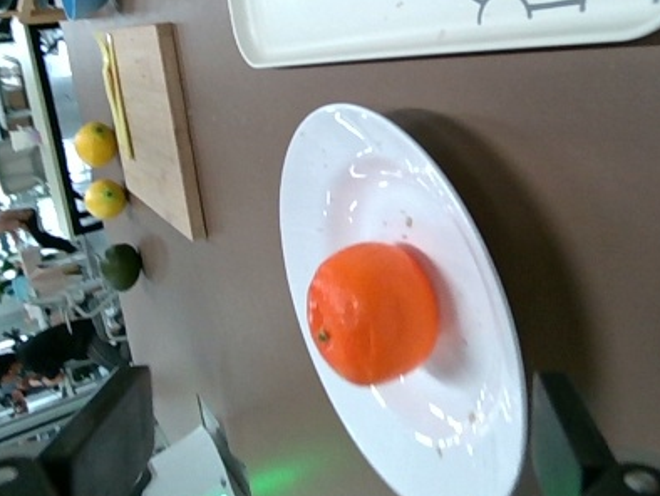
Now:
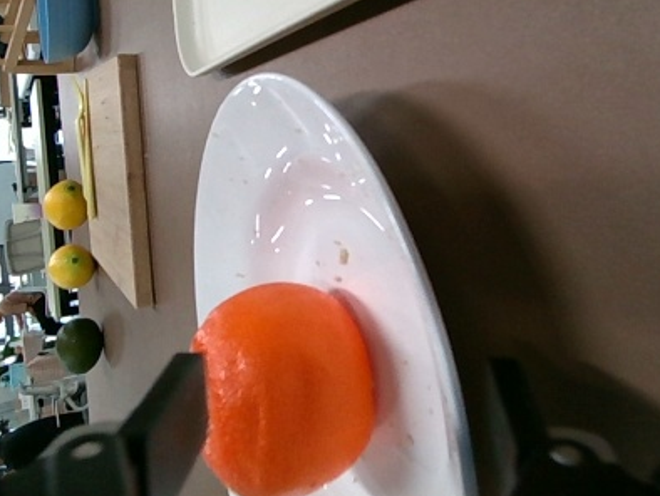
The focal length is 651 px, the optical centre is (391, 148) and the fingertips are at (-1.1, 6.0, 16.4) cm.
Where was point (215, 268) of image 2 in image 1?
[298, 225]
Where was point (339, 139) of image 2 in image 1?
[411, 153]
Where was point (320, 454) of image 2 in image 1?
[408, 355]
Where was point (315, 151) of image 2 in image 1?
[388, 155]
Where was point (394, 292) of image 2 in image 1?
[451, 249]
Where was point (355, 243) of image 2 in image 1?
[418, 214]
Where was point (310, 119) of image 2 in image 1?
[386, 137]
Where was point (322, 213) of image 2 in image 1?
[389, 191]
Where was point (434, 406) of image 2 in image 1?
[484, 322]
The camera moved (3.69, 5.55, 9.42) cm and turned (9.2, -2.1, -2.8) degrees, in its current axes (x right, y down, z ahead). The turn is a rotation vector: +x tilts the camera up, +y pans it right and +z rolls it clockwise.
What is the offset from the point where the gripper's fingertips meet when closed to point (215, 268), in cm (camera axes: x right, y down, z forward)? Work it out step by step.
In image 1: (298, 225)
Lens distortion: small
With the camera's turn undone = (298, 225) rotated by (-9.2, 2.1, 2.8) degrees = (313, 329)
Parallax in x = 313 - 215 = 98 px
Pixels from centre = 313 - 391 = -78 px
Depth = (focal length * move right - pixels from centre * move ahead) / parallax = (651 * 3.69 - (-78) * 9.42) / 98 = (2402.19 - (-734.76)) / 98 = 3136.95 / 98 = 32.0 cm
Right of the camera = (x - centre x) * depth / focal length = (215 - 391) * 32.0 / 651 = -8.7 cm
Down from the camera = (y - centre y) * depth / focal length = (268 - 148) * 32.0 / 651 = 5.9 cm
From the fingertips = (right, down, depth) - fingertips = (-8.7, 5.9, 32.0) - (-1.1, 6.0, 16.4) = (-7.6, -0.1, 15.6) cm
If I closed now, would that point be between the fingertips? no
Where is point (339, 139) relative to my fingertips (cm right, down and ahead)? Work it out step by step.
In image 1: (411, 153)
Lens distortion: small
With the camera's turn undone = (411, 153) rotated by (-9.2, 2.1, 2.8) degrees = (433, 260)
Parallax in y = 260 - 139 = 121 px
Pixels from centre = 260 - 148 = 112 px
Depth = (focal length * move down - pixels from centre * move ahead) / parallax = (651 * 5.55 - 112 * 9.42) / 121 = (3613.05 - 1055.04) / 121 = 2558.01 / 121 = 21.1 cm
Right of the camera = (x - centre x) * depth / focal length = (339 - 391) * 21.1 / 651 = -1.7 cm
Down from the camera = (y - centre y) * depth / focal length = (139 - 148) * 21.1 / 651 = -0.3 cm
From the fingertips = (right, down, depth) - fingertips = (-1.7, -0.3, 21.1) - (-1.1, 6.0, 16.4) = (-0.6, -6.3, 4.7) cm
If I closed now, would that point be between the fingertips? no
